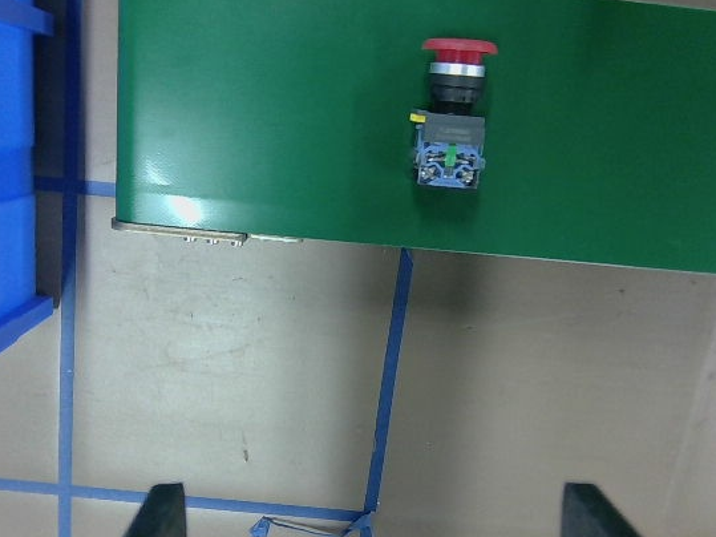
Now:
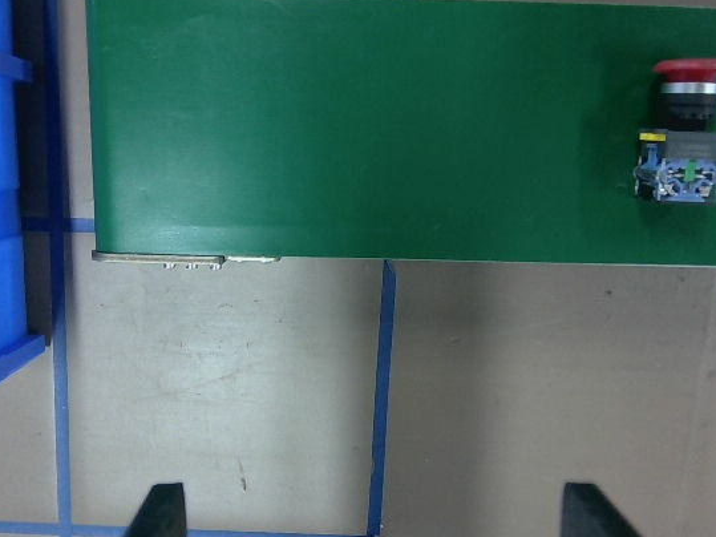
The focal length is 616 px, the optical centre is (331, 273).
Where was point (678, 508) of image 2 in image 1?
[666, 502]
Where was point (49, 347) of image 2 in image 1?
[57, 309]
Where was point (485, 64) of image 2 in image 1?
[528, 55]
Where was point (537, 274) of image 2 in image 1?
[553, 268]
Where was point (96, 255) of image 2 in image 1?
[116, 224]
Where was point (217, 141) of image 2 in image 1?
[247, 115]
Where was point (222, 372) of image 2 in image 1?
[231, 345]
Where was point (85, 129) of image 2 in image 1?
[106, 89]
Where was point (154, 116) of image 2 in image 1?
[184, 84]
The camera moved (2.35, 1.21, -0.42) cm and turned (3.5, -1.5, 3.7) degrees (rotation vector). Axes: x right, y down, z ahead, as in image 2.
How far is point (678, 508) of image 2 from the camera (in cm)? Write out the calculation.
Match in image 1: (666, 502)
Lens distortion: small
Corrected for the turn = (666, 502) rotated by (-3.5, 1.5, -3.7) degrees = (712, 526)
Parallax in x = 712 - 678 = 34 px
Pixels from centre = 712 - 331 = 381 px
Depth = (focal length · move right - pixels from centre · move ahead) / parallax = (616 · 2.35 - 381 · (-0.42)) / 34 = (1447.6 - (-160.02)) / 34 = 1607.62 / 34 = 47.3 cm
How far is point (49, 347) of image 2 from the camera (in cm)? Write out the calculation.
Match in image 1: (57, 309)
Lens distortion: small
Corrected for the turn = (57, 309) rotated by (-3.5, 1.5, -3.7) degrees = (79, 363)
Parallax in x = 79 - 49 = 30 px
Pixels from centre = 79 - 331 = -252 px
Depth = (focal length · move right - pixels from centre · move ahead) / parallax = (616 · 2.35 - (-252) · (-0.42)) / 30 = (1447.6 - 105.84) / 30 = 1341.76 / 30 = 44.7 cm
